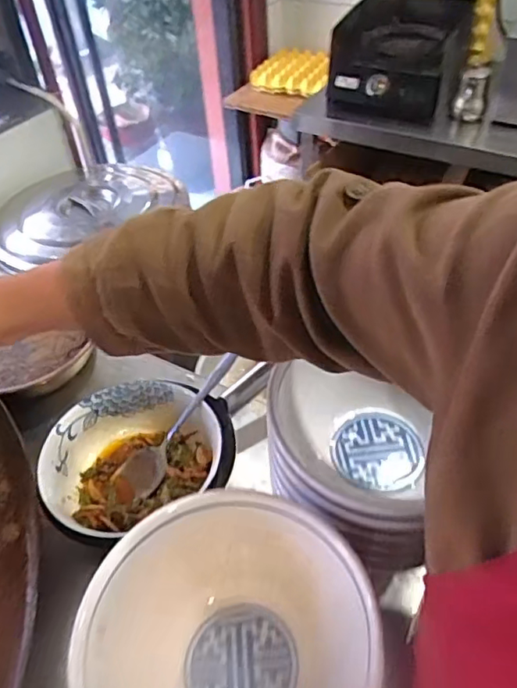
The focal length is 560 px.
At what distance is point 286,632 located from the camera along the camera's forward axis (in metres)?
0.422

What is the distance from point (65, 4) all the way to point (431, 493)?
2387 mm

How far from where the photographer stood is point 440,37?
181.3 cm

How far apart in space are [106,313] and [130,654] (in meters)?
0.246

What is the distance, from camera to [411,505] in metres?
0.471

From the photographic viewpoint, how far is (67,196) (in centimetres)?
120.6

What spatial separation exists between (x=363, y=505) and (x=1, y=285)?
0.339m

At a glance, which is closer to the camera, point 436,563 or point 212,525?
point 436,563

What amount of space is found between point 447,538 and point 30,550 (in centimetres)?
43.0

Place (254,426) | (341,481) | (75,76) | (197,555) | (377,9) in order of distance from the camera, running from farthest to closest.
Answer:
(75,76) → (377,9) → (254,426) → (341,481) → (197,555)

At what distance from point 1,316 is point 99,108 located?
7.907 feet

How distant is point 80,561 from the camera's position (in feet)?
1.793

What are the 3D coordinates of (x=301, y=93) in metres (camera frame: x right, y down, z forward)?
(0.150, -0.878, 1.975)

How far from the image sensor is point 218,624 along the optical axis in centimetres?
43.1

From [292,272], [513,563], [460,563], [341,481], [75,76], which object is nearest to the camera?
[513,563]

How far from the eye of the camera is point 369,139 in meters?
1.586

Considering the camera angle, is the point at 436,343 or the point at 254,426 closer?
the point at 436,343

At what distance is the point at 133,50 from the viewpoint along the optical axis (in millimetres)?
2402

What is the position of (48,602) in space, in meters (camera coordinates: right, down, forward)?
(-0.198, 0.244, 0.529)

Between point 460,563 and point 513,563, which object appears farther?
point 460,563

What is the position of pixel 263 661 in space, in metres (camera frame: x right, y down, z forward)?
(0.004, 0.235, 0.414)

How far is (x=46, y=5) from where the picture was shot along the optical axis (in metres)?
2.078

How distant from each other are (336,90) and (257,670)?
5.122ft
